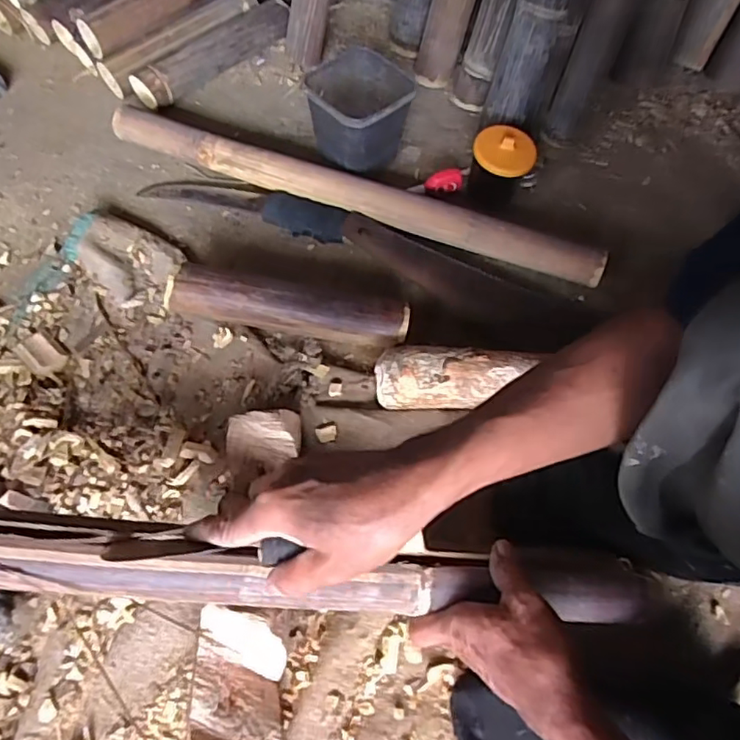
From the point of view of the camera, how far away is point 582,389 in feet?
1.274

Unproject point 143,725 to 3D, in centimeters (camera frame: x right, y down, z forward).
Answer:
(-18.3, 28.3, 51.2)

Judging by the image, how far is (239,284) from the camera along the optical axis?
0.624 metres

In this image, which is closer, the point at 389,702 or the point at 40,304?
the point at 389,702

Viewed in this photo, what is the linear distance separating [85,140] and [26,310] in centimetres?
28.0

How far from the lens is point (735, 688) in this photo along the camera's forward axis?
537 mm

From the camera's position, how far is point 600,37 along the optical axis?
72.0 cm

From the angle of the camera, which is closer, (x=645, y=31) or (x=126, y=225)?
(x=126, y=225)

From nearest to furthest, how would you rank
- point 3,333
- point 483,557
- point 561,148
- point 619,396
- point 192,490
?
point 619,396 → point 483,557 → point 192,490 → point 3,333 → point 561,148

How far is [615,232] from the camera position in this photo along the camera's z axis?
2.480ft

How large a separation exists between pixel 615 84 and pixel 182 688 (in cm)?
91.7

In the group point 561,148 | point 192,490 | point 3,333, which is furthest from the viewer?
point 561,148

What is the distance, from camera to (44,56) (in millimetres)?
831

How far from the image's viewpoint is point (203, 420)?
0.621 meters

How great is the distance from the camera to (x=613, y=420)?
395 mm

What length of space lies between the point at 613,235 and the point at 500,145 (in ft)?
0.668

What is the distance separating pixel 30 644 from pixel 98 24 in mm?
724

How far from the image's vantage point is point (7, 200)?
726 mm

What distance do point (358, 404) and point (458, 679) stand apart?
263 millimetres

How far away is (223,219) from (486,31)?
43.9 cm

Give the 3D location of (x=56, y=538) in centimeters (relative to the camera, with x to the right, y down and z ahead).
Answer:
(-23.6, 12.3, 45.7)

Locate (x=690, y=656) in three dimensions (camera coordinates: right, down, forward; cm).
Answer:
(28.6, 25.0, 55.3)

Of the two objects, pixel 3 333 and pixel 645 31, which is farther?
pixel 645 31
